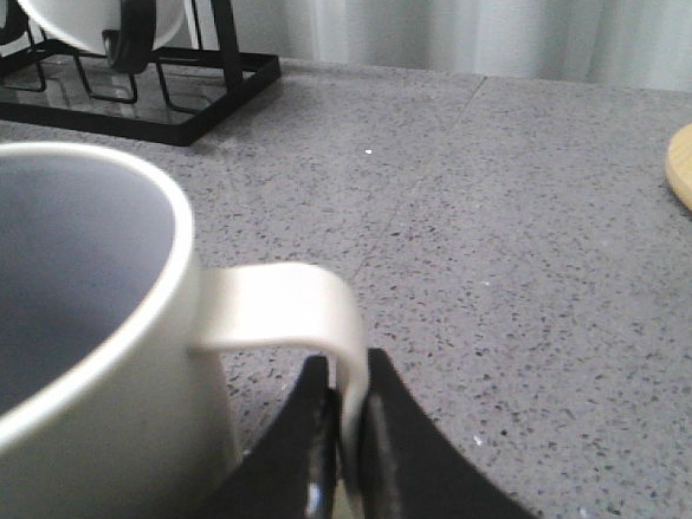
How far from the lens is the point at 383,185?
29.1 centimetres

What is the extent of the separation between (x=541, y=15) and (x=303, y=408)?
1.341 ft

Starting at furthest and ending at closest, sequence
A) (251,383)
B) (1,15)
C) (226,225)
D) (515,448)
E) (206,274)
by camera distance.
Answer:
(1,15), (226,225), (251,383), (515,448), (206,274)

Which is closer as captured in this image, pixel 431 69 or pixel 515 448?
pixel 515 448

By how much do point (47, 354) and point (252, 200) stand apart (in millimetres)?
171

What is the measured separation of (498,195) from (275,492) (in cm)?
22.7

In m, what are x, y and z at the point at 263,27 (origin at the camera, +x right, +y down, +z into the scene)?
(-0.072, -0.203, 0.501)

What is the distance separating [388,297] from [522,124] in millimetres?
175

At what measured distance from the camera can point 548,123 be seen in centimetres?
33.7

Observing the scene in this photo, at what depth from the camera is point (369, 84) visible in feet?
1.36

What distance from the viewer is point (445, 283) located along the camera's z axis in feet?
0.73

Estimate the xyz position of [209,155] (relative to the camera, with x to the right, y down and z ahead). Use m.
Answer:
(-0.079, -0.061, 0.336)

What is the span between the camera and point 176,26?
311mm

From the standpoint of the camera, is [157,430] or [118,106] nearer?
[157,430]

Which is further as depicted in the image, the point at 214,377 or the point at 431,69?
the point at 431,69

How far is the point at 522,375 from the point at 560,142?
6.97 inches

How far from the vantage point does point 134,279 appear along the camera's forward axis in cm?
11.3

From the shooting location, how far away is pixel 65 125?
15.10 inches

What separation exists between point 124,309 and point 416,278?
0.13 m

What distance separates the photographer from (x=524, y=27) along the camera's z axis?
425 mm

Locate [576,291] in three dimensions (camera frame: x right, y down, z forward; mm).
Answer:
(85, 12, 214)

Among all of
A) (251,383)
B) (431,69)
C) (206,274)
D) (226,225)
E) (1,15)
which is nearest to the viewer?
(206,274)

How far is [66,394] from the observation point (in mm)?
62
